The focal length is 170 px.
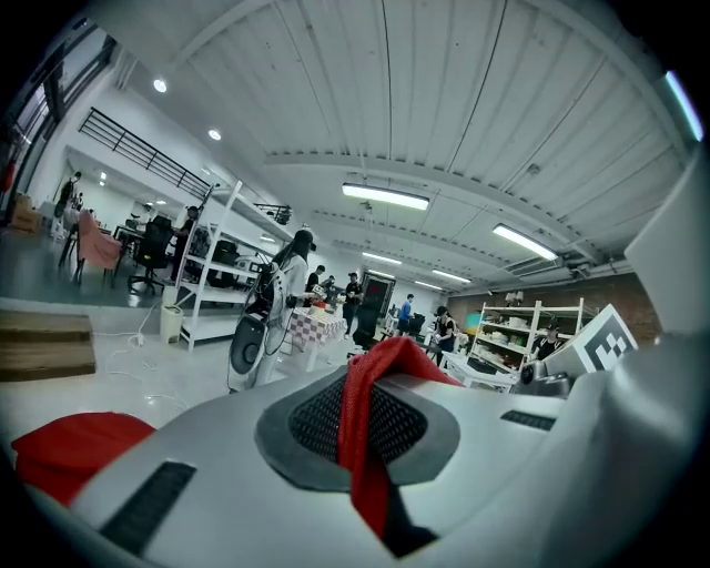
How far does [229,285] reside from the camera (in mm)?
2520

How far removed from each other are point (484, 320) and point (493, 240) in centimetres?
222.9

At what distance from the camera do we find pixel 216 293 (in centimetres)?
181.6

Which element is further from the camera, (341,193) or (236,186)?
(341,193)

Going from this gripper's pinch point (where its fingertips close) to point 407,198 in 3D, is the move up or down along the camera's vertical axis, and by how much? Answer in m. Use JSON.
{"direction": "up", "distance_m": 1.147}

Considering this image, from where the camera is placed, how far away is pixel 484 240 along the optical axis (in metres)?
2.587

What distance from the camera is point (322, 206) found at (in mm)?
3557

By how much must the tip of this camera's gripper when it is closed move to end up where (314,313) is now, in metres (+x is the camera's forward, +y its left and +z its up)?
(1.916, 0.422, -0.273)

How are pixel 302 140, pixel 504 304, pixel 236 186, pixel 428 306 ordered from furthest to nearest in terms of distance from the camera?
pixel 428 306, pixel 504 304, pixel 302 140, pixel 236 186

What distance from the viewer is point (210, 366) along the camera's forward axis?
132.6cm

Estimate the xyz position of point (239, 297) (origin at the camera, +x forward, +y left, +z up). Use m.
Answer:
(2.086, 1.513, -0.151)

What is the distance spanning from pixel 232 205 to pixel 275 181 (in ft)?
3.697

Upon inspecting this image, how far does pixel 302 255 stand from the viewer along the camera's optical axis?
1.324 meters

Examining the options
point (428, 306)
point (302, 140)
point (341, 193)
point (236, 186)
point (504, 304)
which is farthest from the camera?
point (428, 306)

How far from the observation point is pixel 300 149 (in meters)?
1.888

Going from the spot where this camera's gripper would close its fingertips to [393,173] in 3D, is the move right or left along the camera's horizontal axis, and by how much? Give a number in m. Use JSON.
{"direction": "right", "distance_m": 0.528}

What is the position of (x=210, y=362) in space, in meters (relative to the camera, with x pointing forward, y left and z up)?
(1.388, 1.461, -0.799)

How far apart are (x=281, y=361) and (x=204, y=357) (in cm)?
94.7

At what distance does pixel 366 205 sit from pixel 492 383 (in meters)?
2.624

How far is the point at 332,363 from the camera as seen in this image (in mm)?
2486

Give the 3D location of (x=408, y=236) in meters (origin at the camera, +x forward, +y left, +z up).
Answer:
(3.444, -1.325, 1.098)

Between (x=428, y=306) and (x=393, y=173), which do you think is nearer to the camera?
(x=393, y=173)

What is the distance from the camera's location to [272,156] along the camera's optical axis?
2.066 m

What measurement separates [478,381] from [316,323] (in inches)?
66.82

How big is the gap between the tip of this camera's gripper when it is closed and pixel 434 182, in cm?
219.7

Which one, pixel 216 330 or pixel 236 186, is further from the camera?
pixel 216 330

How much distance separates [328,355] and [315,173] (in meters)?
3.046
